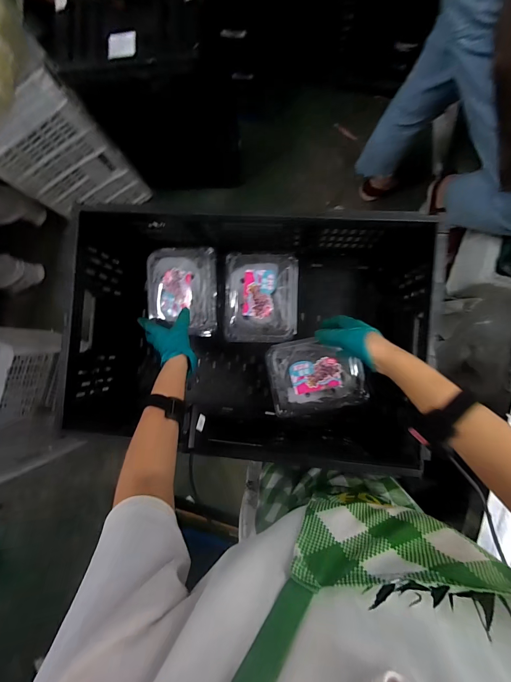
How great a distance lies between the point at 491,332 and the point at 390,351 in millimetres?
658

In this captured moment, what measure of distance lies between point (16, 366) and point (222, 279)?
3.879 ft

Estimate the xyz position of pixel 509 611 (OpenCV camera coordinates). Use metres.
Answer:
(0.152, 0.162, 0.183)

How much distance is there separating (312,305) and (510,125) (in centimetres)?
49.3

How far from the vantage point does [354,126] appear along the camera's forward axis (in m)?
1.454

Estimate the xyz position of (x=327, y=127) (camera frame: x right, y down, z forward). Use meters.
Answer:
(0.340, -1.008, 1.442)

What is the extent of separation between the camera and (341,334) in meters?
0.422

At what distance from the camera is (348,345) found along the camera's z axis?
16.54 inches

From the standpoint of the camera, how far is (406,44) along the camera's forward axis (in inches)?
48.05

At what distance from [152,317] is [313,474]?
429 mm

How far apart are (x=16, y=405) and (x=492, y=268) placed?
189.9 cm

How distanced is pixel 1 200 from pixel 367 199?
173.2 cm

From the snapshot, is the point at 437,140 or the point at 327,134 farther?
the point at 327,134

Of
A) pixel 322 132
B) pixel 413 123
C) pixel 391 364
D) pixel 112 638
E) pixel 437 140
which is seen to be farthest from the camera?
pixel 322 132

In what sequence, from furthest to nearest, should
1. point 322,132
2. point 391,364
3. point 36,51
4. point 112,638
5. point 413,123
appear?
point 322,132
point 36,51
point 413,123
point 391,364
point 112,638

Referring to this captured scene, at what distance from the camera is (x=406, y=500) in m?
0.564

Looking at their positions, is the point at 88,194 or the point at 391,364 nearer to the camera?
the point at 391,364

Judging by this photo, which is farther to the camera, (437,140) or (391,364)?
(437,140)

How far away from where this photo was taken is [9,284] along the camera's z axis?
1.441 metres

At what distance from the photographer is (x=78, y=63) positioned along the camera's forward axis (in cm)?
85.8

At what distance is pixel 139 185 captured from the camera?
4.486ft

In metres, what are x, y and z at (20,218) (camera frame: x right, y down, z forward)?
(-1.226, -0.642, 1.597)

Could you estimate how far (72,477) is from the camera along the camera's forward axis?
1576 millimetres
